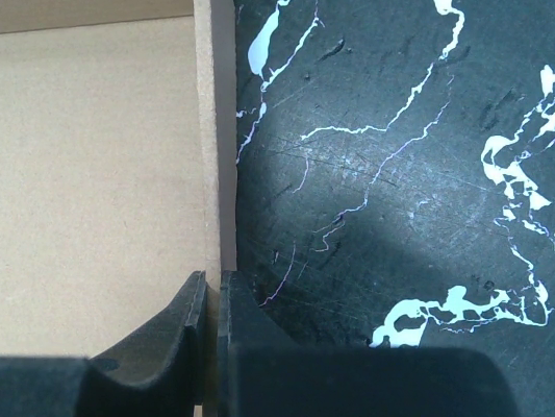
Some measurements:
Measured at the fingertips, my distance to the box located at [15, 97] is 0.132 metres.
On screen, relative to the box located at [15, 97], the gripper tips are lower.
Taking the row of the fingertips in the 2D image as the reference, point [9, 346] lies below it.
